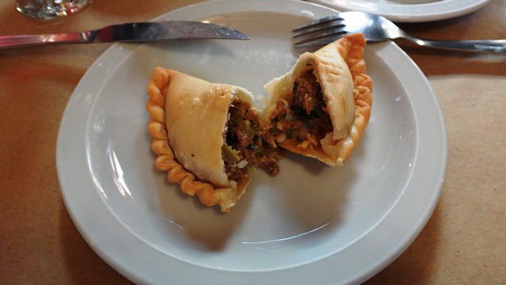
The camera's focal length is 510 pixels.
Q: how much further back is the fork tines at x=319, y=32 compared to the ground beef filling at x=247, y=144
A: 0.047 m
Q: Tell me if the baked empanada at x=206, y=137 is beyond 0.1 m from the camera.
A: Yes
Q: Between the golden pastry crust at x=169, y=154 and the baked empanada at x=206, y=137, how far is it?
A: 0.029 m
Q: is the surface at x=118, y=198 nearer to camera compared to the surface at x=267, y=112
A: Yes
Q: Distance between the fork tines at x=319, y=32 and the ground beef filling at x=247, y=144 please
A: 0.104 m
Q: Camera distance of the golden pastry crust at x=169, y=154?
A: 0.305 m
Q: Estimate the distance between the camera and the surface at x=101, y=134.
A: 0.307 m
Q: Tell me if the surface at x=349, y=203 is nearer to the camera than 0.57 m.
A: Yes
